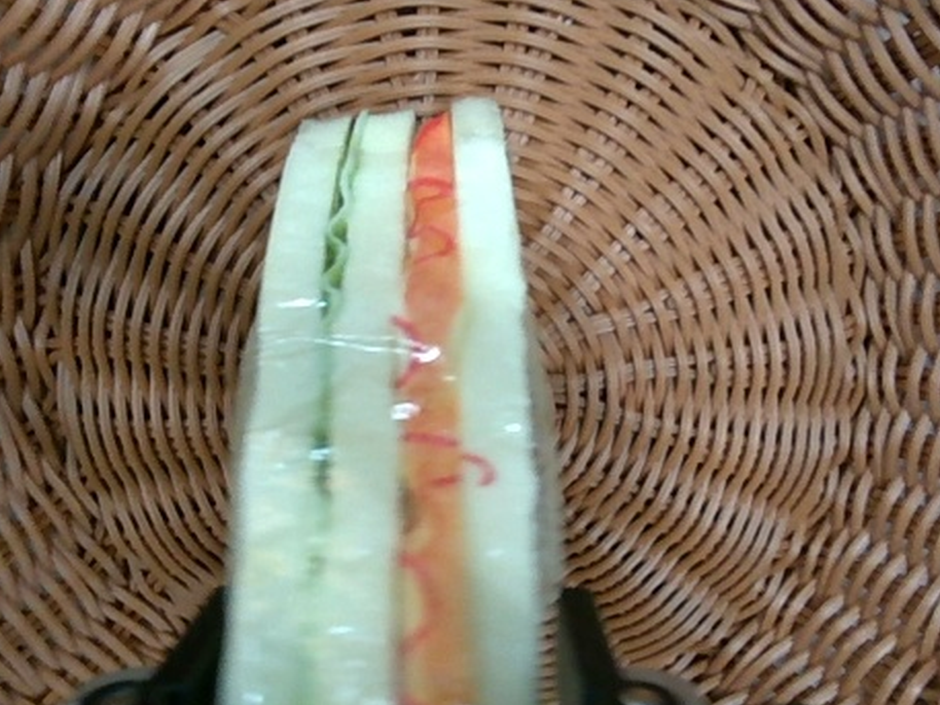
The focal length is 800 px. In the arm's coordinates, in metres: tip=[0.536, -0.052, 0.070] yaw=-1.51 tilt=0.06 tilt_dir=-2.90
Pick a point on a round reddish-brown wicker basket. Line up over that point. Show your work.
Round reddish-brown wicker basket: pixel (807, 93)
Where the gripper would land: (409, 621)
Offset right in the image ≈ 0.097 m
Offset up in the image ≈ 0.108 m
Image right, in the arm's axes = (cos(yaw), sin(yaw)) = (cos(-1.51), sin(-1.51)) = (0.061, -0.998)
Image up, in the arm's axes = (-sin(yaw), cos(yaw)) = (0.998, 0.061)
Move = offset right × image right + offset up × image up = 0.097 × (0.061, -0.998) + 0.108 × (0.998, 0.061) = (0.114, -0.090) m
Goal = tip + move = (0.536, -0.052) + (0.114, -0.090) = (0.650, -0.142) m
Distance to move = √(0.114² + (-0.090)²) = 0.145 m
Lined up to begin with (within 0.02 m)? 0.145 ≥ 0.02, so no
